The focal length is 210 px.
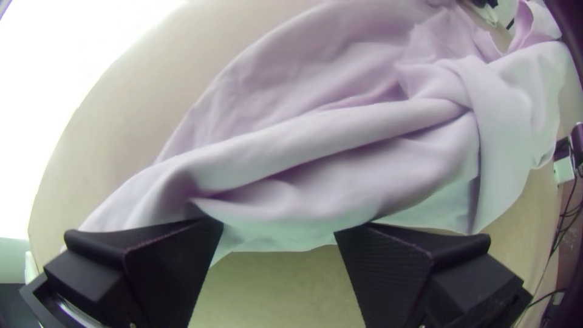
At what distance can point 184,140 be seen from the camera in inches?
6.53

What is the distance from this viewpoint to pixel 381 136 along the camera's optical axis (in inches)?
3.35

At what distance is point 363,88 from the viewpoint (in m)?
0.14

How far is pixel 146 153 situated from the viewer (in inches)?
6.70

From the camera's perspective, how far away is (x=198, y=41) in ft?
0.64

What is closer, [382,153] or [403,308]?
[403,308]

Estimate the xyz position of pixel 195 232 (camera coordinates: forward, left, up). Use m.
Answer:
(0.075, 0.032, -0.026)

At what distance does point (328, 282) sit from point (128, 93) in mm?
281

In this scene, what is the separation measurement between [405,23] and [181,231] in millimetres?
254

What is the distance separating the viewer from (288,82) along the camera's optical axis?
0.15 metres

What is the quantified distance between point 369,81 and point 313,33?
62mm

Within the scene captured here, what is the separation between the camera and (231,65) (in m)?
0.16

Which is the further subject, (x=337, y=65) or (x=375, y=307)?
(x=337, y=65)

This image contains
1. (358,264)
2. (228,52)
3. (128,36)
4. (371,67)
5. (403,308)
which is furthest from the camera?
(128,36)

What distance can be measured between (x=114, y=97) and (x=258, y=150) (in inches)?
9.52

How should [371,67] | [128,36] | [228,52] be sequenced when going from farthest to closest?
[128,36]
[228,52]
[371,67]

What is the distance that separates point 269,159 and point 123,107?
0.703ft

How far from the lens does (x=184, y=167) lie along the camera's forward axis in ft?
0.28

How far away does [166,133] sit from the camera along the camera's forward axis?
172 mm

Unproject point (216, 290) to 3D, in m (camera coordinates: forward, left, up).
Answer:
(0.139, 0.047, -0.096)

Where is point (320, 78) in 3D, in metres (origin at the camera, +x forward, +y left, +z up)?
(0.147, -0.034, 0.069)

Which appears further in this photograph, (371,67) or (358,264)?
(371,67)

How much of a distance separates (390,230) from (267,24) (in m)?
0.22
